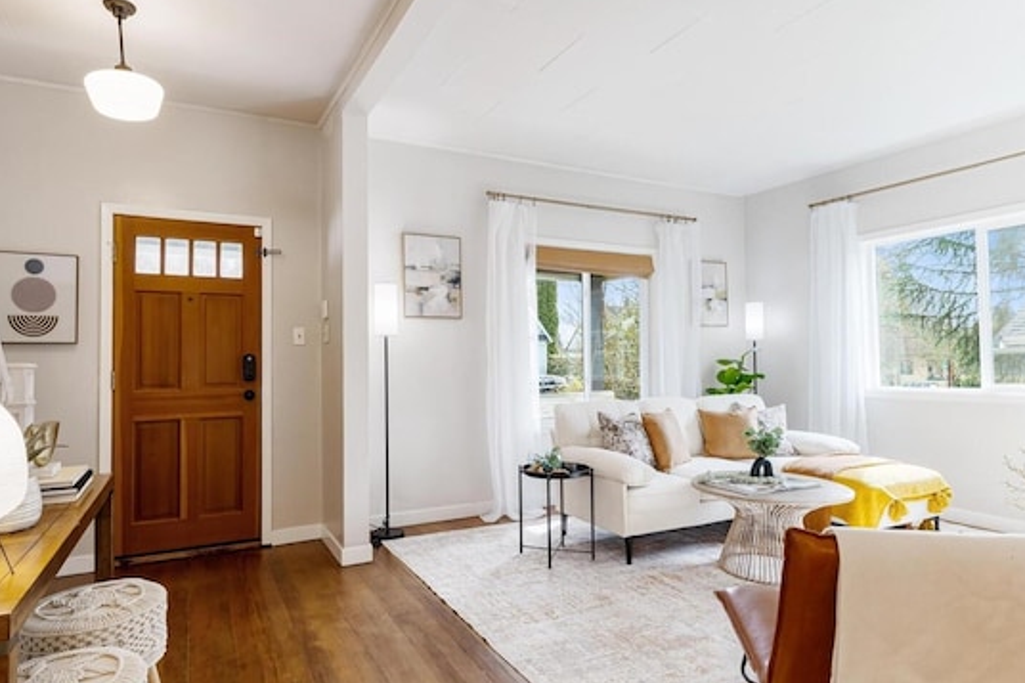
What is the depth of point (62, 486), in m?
1.924
